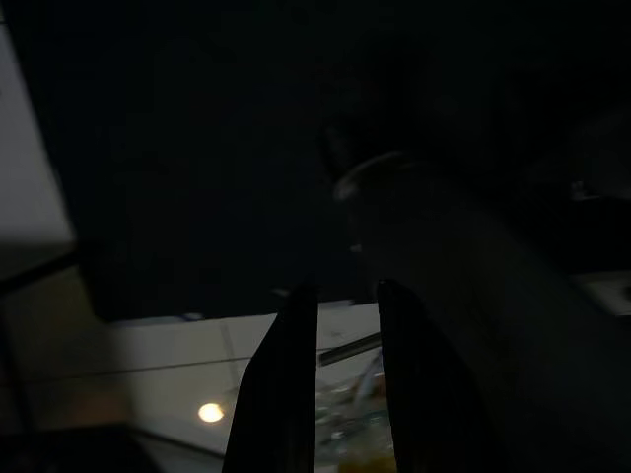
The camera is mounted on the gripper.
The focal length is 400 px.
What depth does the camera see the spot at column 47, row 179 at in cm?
65.7 cm.
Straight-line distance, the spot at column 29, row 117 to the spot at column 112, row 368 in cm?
49.0 cm.
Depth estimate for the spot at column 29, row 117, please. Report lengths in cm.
62.2 cm.
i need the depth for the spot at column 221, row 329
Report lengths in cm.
77.2 cm.
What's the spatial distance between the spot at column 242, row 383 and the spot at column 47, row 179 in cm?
73.5 cm.
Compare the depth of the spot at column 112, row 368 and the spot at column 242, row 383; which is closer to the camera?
The spot at column 242, row 383.
